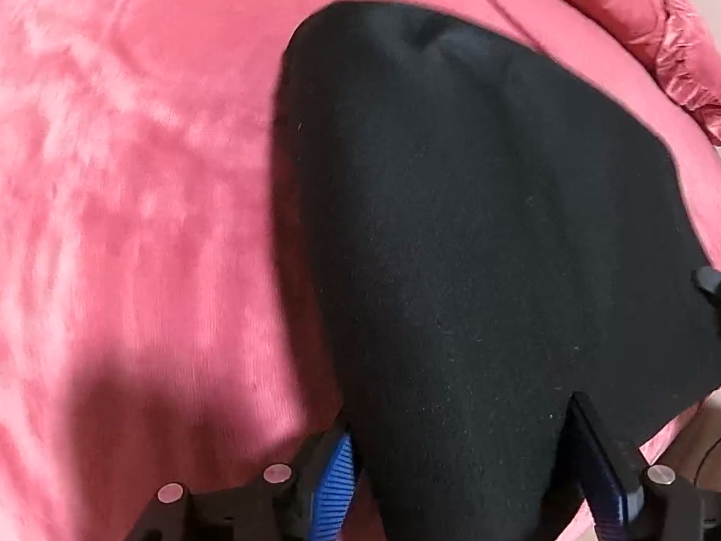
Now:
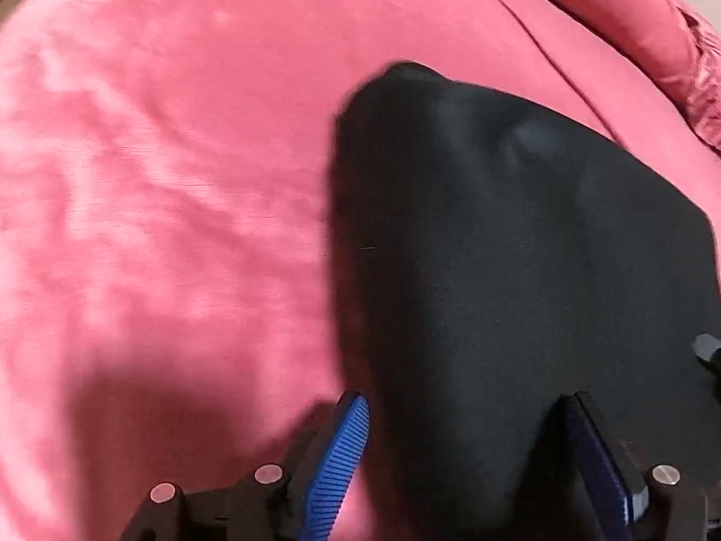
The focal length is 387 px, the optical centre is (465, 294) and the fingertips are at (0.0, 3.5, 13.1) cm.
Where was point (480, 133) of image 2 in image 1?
[406, 39]
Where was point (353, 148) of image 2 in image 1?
[292, 66]
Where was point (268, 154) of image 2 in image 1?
[221, 80]
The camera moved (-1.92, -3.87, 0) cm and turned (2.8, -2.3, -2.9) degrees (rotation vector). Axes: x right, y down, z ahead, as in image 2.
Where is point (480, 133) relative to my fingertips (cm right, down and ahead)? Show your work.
Same point in image 1: (406, 39)
Lens distortion: too large to triangulate
Estimated depth ≈ 15.9 cm
Right of the camera ≈ 0.7 cm
Down from the camera ≈ -7.0 cm
From the fingertips = (right, down, depth) − fingertips = (0.7, -7.0, 15.9) − (0.0, 3.5, 13.1) = (0.7, -10.5, 2.8) cm
Would the fingertips close on that exact spot? no
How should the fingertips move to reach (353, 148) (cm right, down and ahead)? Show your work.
Same point in image 1: (292, 66)
Lens distortion: too large to triangulate
Estimated depth ≈ 15.7 cm
Right of the camera ≈ -4.9 cm
Down from the camera ≈ -6.4 cm
From the fingertips = (right, down, depth) − fingertips = (-4.9, -6.4, 15.7) − (0.0, 3.5, 13.1) = (-4.9, -9.9, 2.6) cm
Would the fingertips close on that exact spot? no
